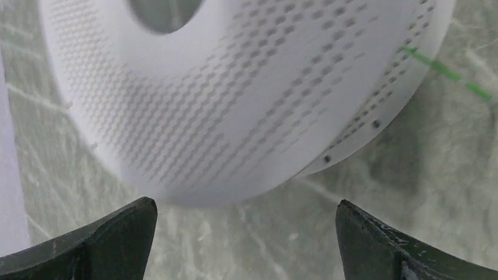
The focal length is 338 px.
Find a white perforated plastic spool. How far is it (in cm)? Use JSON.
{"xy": [241, 93], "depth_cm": 12.0}
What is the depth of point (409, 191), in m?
0.156
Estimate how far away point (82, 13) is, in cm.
16.5
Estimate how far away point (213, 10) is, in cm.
12.1
